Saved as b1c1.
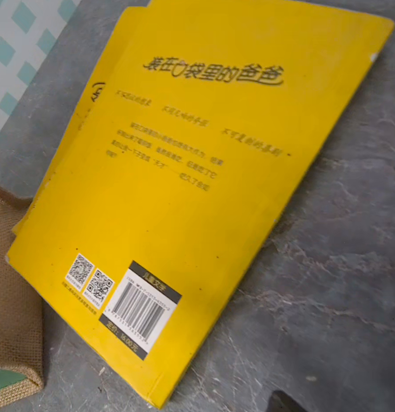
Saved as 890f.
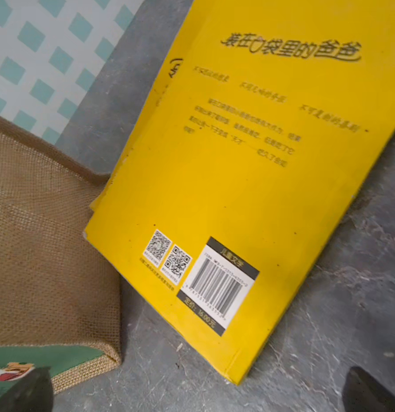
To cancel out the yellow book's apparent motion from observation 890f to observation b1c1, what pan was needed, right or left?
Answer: left
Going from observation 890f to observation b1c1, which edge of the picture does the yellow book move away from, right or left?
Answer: right
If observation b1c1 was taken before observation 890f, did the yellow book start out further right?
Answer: no
